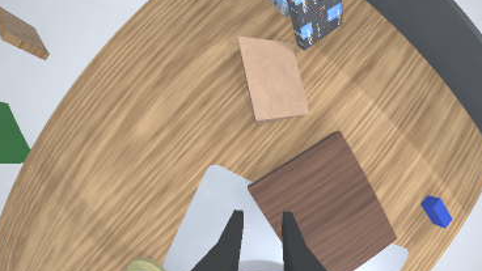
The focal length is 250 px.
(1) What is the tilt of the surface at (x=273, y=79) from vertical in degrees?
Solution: 54 degrees
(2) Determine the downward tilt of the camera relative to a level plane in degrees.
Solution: 86 degrees
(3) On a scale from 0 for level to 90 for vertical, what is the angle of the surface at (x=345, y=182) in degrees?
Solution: 0 degrees
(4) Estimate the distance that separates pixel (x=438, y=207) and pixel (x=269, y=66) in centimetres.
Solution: 41 cm
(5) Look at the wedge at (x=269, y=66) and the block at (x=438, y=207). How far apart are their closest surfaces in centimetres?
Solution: 30 cm
